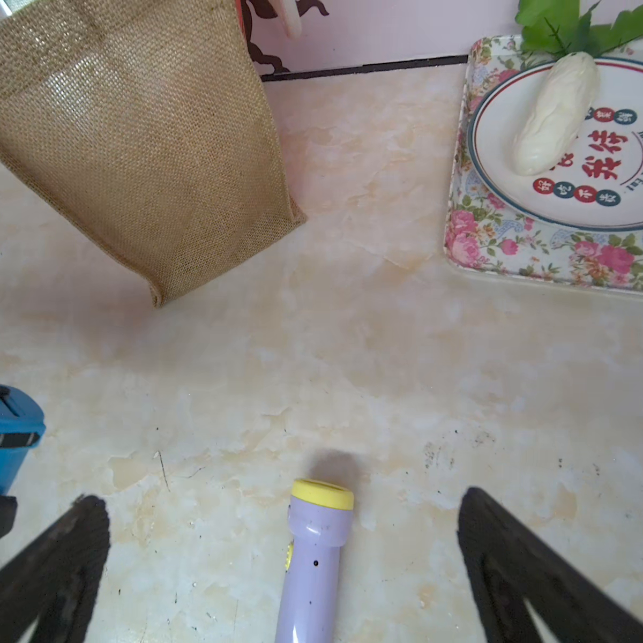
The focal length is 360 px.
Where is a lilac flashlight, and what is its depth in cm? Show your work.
Location: (322, 503)
Opposite edges: (287, 560), (338, 565)
Span in pixels = sqrt((338 - 287)^2 + (565 - 560)^2) = 51 px
Physical span ≈ 3.5 cm
Distance from the camera = focal length * physical span / span in pixels = 360 * 3.5 / 51 = 24.7 cm
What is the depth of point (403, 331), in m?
0.33
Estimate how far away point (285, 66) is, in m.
0.53
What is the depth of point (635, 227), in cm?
28.8
